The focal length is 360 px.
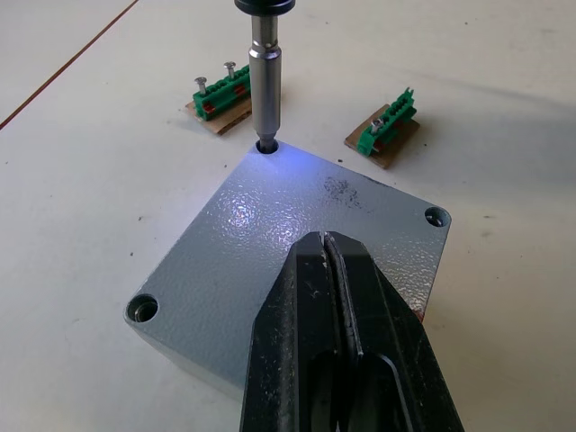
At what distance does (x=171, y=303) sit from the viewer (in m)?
0.097

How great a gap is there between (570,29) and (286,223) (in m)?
0.333

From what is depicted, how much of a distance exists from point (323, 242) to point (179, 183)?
0.107 metres

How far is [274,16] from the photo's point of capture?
0.089m

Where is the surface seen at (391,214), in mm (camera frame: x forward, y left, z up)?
(113, -33, 0)

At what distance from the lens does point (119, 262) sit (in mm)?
158

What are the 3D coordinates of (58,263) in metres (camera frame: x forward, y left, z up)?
(0.156, 0.102, -0.021)

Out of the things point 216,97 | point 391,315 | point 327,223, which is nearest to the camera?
point 391,315

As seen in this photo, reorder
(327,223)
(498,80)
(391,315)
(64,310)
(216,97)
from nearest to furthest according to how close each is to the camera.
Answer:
(391,315)
(327,223)
(64,310)
(216,97)
(498,80)

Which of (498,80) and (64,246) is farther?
(498,80)

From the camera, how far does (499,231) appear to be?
0.178 meters

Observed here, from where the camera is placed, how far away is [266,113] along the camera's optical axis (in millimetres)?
110

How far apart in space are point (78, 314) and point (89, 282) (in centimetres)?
1.4

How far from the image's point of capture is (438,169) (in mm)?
198

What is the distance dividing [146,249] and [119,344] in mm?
42

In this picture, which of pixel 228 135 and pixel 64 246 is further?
pixel 228 135

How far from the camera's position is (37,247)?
159 mm

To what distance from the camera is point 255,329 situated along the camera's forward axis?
0.066 meters

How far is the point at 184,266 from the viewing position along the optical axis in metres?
0.102

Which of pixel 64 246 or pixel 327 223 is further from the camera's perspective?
pixel 64 246

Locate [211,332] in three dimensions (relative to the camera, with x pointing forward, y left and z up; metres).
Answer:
(0.094, 0.020, -0.031)

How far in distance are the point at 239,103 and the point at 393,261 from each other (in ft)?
0.486

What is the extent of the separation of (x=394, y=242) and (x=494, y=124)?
163 mm
